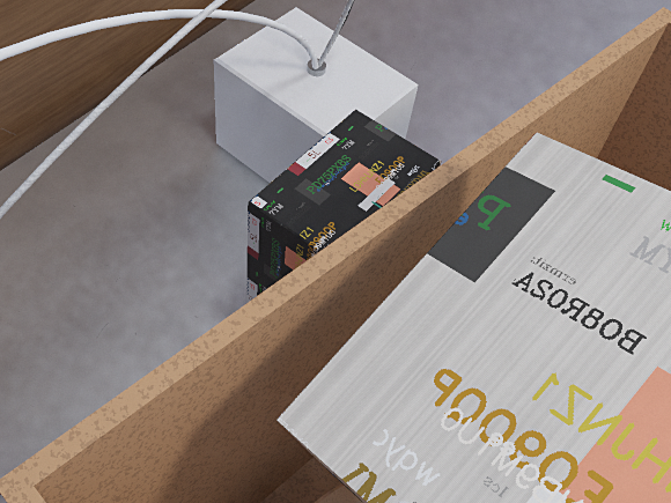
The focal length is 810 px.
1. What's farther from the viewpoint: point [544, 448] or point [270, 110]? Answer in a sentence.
For point [544, 448] versus point [270, 110], the deeper object is point [270, 110].
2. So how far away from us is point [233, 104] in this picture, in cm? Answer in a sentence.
The camera's distance to point [233, 104] comes out to 59.8 centimetres.
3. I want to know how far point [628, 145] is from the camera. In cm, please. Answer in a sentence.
The distance between the lens and point [628, 145] is 49.6 centimetres.
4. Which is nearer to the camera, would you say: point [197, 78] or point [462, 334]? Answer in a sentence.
Of the two, point [197, 78] and point [462, 334], the one nearest the camera is point [462, 334].
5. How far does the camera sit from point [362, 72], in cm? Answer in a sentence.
The range from the camera to point [362, 72] is 58.5 centimetres.
